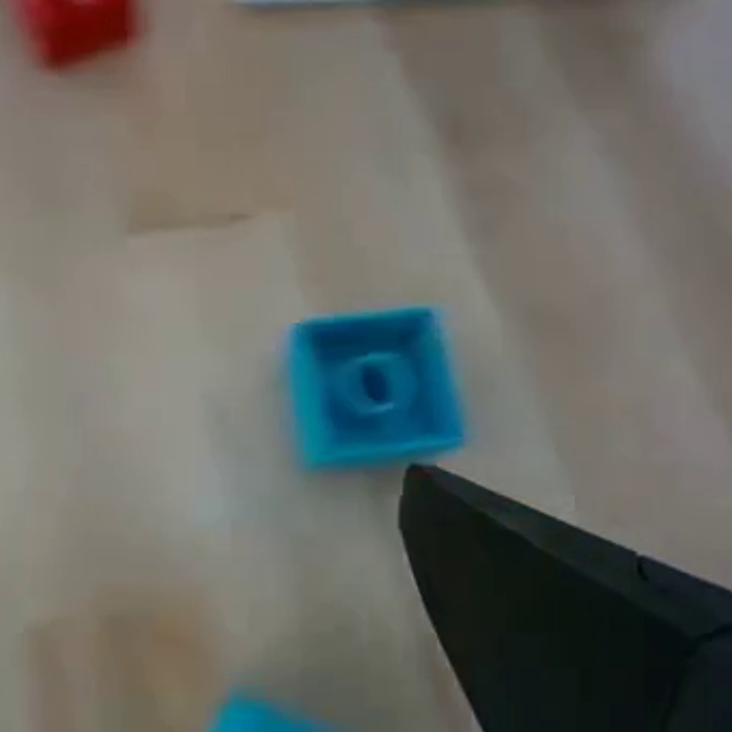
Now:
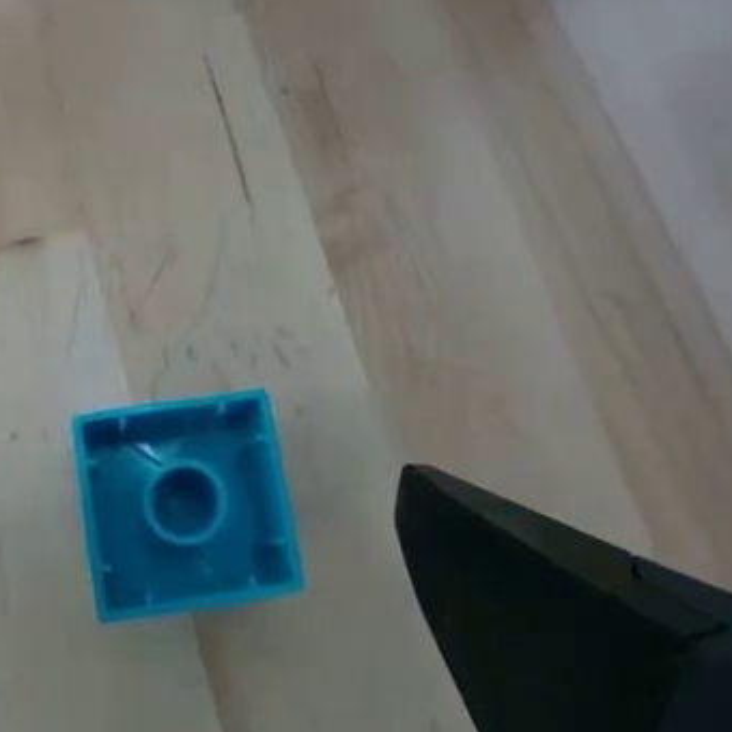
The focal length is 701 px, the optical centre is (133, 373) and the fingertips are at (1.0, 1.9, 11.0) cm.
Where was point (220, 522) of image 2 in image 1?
[402, 396]
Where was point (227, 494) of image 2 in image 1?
[406, 378]
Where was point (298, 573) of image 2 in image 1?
[460, 430]
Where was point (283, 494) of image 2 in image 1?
[447, 376]
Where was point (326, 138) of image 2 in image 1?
[461, 145]
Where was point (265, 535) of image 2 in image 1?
[433, 407]
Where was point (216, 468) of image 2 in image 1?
[396, 361]
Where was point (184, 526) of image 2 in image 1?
[374, 399]
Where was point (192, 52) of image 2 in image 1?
[357, 83]
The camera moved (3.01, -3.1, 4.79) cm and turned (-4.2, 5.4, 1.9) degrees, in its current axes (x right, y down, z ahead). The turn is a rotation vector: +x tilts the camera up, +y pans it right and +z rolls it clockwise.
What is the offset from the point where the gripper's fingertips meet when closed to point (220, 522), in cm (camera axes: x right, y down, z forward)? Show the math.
In image 1: (402, 396)
Lens distortion: small
Corrected for the turn = (402, 396) rotated by (4.2, -5.4, -1.9) degrees = (329, 337)
Shift in y = 337 − 522 = -185 px
Pixels from centre = 337 − 373 = -36 px
Depth = (focal length × move down − pixels from centre × move ahead) / shift = (701 × (-3.1) − (-36) × 4.79) / (-185) = (-2173.1 − (-172.44)) / (-185) = -2000.66 / (-185) = 10.8 cm
Right of the camera = (x − centre x) × depth / focal length = (220 − 133) × 10.8 / 701 = 1.3 cm
Down from the camera = (y − centre y) × depth / focal length = (522 − 373) × 10.8 / 701 = 2.3 cm
Offset = (right, down, depth) − fingertips = (1.3, 2.3, 10.8) − (1.0, 1.9, 11.0) = (0.3, 0.4, -0.2) cm
Would the fingertips close on that exact spot? yes
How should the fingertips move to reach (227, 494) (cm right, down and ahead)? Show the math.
In image 1: (406, 378)
Lens distortion: small
Corrected for the turn = (406, 378) rotated by (4.2, -5.4, -1.9) degrees = (332, 319)
Shift in y = 319 − 494 = -175 px
Pixels from centre = 319 − 373 = -54 px
Depth = (focal length × move down − pixels from centre × move ahead) / shift = (701 × (-3.1) − (-54) × 4.79) / (-175) = (-2173.1 − (-258.66)) / (-175) = -1914.44 / (-175) = 10.9 cm
Right of the camera = (x − centre x) × depth / focal length = (227 − 133) × 10.9 / 701 = 1.5 cm
Down from the camera = (y − centre y) × depth / focal length = (494 − 373) × 10.9 / 701 = 1.9 cm
Offset = (right, down, depth) − fingertips = (1.5, 1.9, 10.9) − (1.0, 1.9, 11.0) = (0.5, 0.0, -0.1) cm
Would the fingertips close on that exact spot? yes
